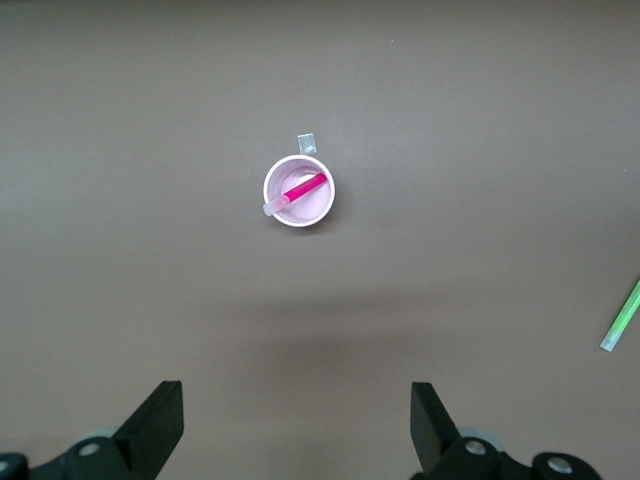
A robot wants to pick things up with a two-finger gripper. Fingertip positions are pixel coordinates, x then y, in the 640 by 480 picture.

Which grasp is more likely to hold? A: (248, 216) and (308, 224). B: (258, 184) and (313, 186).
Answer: B

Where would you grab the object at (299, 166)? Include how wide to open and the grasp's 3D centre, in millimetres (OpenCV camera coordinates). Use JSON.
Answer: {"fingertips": [[306, 151], [332, 214]], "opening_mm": 90, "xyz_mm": [-5, -82, 523]}

